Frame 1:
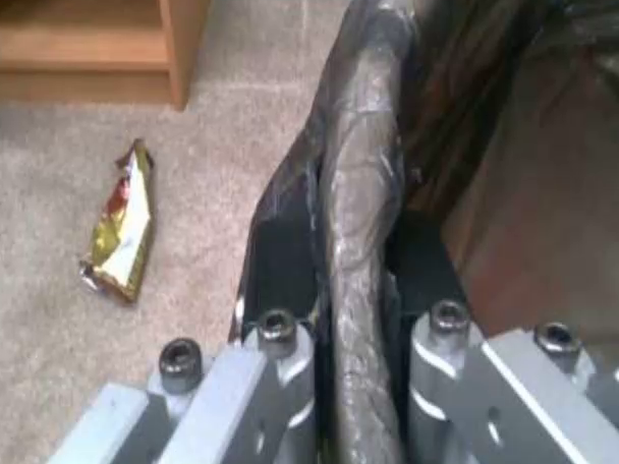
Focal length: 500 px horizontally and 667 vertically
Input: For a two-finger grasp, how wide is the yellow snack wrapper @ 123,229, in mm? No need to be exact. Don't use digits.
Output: Seventy millimetres
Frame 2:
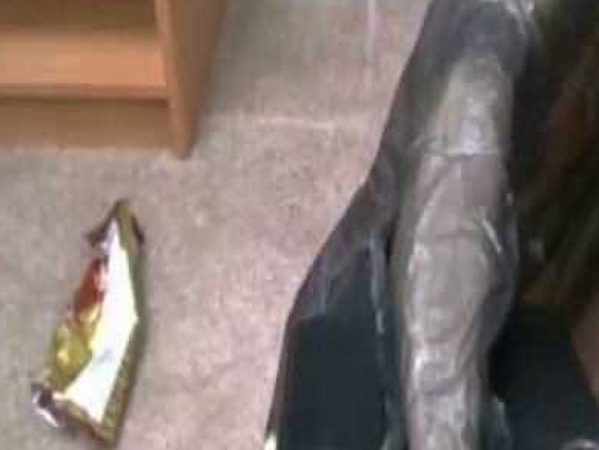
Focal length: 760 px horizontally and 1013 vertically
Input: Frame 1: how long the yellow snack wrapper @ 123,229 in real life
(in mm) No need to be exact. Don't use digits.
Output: One hundred seventy-eight millimetres
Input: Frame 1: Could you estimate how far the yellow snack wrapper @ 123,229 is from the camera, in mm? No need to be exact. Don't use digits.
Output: Six hundred fifty-one millimetres
